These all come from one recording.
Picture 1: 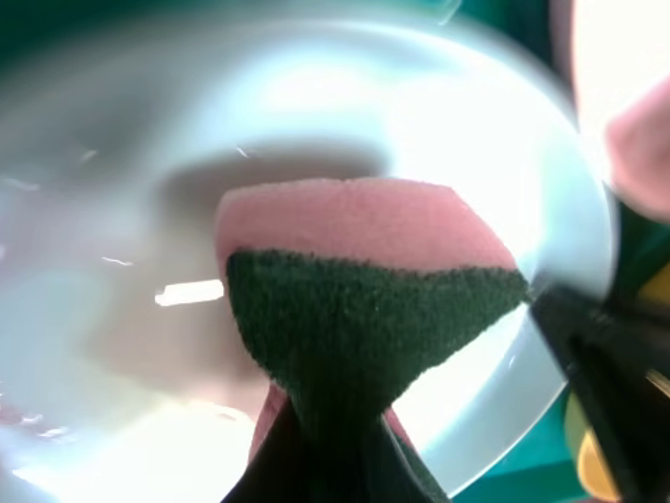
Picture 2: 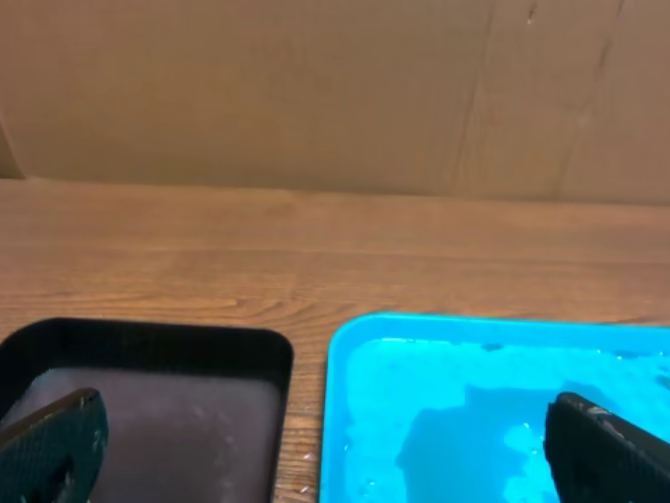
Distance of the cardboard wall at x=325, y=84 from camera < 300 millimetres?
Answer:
no
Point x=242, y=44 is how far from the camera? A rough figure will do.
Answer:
approximately 534 millimetres
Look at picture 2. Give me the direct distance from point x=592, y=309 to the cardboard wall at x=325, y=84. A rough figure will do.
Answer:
approximately 381 millimetres
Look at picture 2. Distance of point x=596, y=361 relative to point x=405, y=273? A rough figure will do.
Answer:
approximately 177 millimetres
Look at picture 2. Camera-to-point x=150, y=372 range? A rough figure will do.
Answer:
approximately 315 millimetres
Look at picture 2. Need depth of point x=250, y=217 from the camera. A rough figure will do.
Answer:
approximately 541 millimetres
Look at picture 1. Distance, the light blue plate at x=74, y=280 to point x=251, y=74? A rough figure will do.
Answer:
approximately 60 millimetres
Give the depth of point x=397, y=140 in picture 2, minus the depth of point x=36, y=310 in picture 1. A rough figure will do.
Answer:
484 millimetres
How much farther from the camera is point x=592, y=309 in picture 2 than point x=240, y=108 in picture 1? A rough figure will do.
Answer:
318 millimetres
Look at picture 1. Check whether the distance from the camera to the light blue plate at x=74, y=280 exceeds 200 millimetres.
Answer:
no
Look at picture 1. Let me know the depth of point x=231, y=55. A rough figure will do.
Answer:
approximately 85 millimetres
